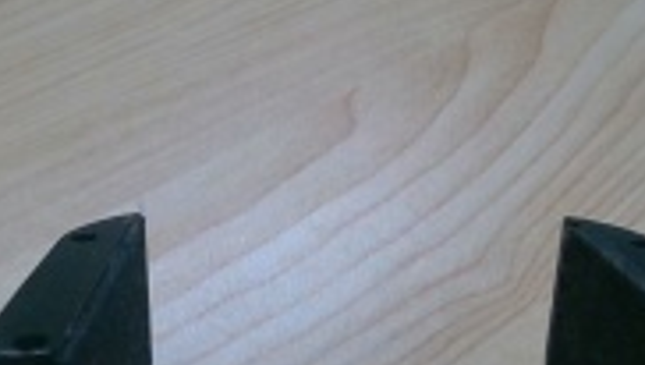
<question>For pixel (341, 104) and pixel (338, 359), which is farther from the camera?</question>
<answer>Pixel (341, 104) is more distant.</answer>
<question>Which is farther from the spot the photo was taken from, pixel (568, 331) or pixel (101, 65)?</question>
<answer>Pixel (101, 65), I'd say.</answer>
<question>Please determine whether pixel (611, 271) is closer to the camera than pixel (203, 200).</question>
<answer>yes</answer>
